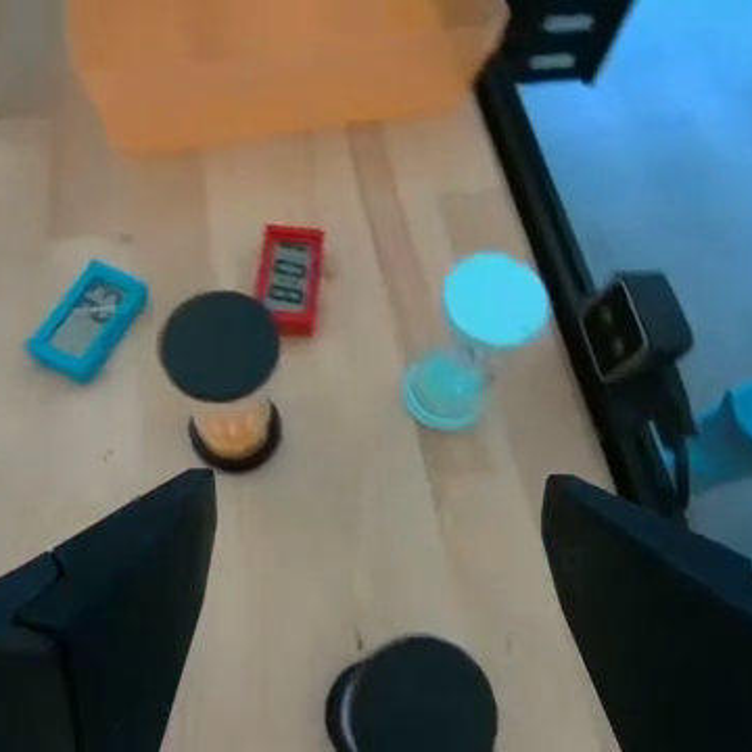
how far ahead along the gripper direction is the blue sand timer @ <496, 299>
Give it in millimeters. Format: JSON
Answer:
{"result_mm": 174}
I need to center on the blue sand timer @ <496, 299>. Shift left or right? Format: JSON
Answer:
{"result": "right"}
